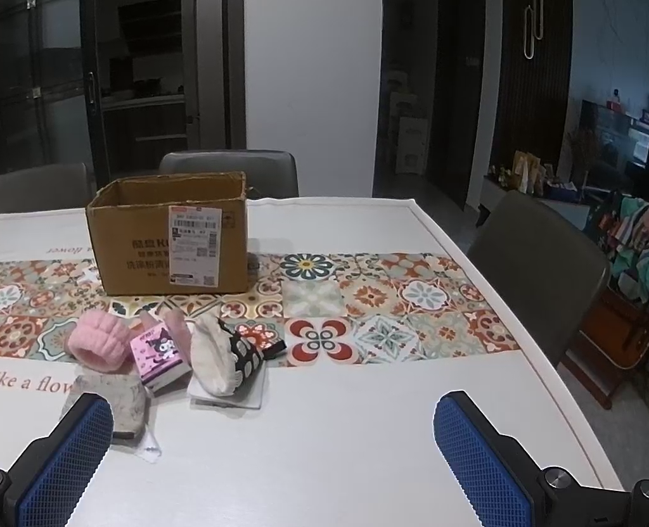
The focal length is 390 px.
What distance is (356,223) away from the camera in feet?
2.752

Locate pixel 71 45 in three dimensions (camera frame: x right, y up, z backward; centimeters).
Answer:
(-116.3, 108.3, -137.2)

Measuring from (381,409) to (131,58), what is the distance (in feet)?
13.187

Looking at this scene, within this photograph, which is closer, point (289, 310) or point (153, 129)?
point (289, 310)

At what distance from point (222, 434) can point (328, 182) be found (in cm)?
154.1

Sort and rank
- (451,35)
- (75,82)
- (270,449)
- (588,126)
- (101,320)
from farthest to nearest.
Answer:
(451,35) > (588,126) > (75,82) > (101,320) > (270,449)

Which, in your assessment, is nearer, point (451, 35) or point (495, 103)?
point (495, 103)

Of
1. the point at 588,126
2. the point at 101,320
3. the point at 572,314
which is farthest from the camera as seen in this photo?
the point at 588,126

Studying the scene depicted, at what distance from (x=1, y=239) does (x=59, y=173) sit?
0.864 ft

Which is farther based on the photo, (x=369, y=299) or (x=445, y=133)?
(x=445, y=133)

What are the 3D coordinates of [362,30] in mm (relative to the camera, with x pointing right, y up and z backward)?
(194, 996, -1464)

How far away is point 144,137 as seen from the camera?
10.807 ft

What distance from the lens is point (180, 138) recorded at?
3355 millimetres

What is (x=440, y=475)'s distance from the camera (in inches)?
13.00

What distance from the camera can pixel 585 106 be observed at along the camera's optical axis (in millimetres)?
2380

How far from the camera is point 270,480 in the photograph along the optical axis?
318 mm

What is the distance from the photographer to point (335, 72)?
60.89 inches

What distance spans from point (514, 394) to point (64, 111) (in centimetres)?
209.4

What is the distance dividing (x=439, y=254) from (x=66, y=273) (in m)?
0.704

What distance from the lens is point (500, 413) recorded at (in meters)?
0.401

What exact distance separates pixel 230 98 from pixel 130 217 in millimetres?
1252

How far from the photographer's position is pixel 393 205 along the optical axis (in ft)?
3.152

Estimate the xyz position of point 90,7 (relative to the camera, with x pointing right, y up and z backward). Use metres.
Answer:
(-1.023, 1.217, -1.282)
